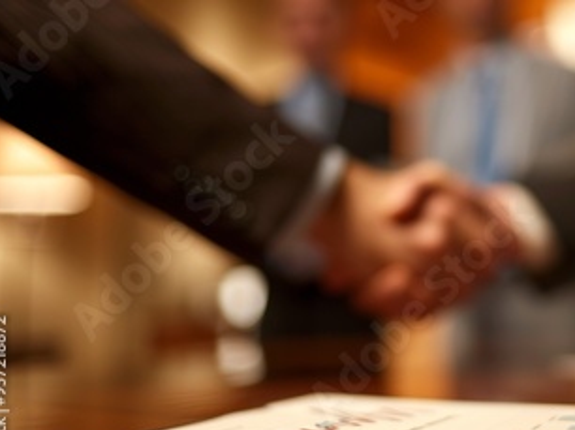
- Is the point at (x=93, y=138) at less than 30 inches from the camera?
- Yes.
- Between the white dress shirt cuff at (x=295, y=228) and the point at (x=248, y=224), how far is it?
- Roughly 1.3 inches.
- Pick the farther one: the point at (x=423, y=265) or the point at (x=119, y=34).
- The point at (x=423, y=265).
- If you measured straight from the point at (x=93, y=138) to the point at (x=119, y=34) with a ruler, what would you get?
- Roughly 2.3 inches.
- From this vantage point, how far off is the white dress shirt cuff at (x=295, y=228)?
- Roughly 25.7 inches.
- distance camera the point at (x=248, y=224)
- Roughly 24.8 inches.
